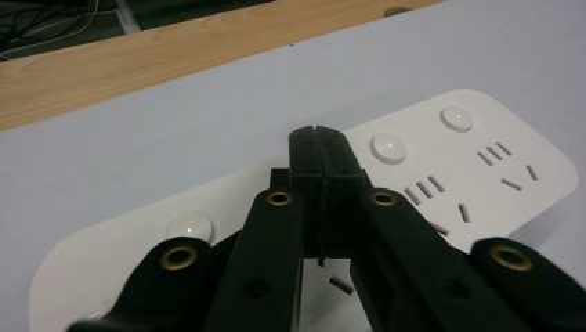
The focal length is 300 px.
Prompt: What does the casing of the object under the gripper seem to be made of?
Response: It seems to be made of smooth, hard plastic.

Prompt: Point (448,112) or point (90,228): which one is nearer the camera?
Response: Point (90,228).

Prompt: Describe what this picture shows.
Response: A black robot gripper is held above a white power strip with sockets and round buttons, lying on a pale surface with a strip of light wood behind it.

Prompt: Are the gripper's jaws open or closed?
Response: Closed, tips together

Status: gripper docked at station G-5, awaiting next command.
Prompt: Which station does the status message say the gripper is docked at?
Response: Station G-5

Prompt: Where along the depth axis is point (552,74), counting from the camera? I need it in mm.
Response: 228 millimeters.

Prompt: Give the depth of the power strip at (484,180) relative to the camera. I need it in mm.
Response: 122 millimeters.

